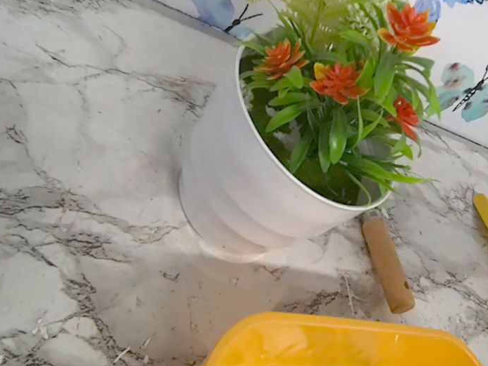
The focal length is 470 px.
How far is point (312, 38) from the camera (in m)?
0.290
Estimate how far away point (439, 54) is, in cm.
59.8
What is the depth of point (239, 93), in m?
0.264
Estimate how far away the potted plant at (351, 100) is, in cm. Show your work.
Actual span ≈ 11.6 cm
Edge pixels: (236, 54), (416, 127)
Span in pixels = √((416 − 236)² + (127 − 54)²) = 194 px
Depth = focal length × actual span ÷ span in pixels = 470 × 11.6 ÷ 194 = 28.1 cm
